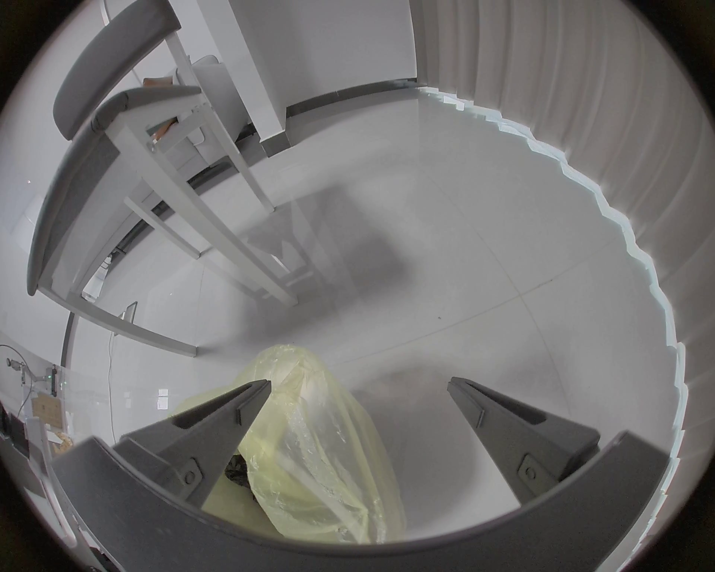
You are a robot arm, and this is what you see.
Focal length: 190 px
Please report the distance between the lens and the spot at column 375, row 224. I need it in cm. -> 47.7 centimetres.
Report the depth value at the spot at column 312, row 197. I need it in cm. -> 58.3 centimetres.
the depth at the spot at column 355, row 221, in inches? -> 19.5 inches.
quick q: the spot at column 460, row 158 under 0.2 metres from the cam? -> No.
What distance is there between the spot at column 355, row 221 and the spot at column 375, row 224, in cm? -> 5.5 centimetres.
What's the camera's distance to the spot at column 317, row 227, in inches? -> 20.2 inches.
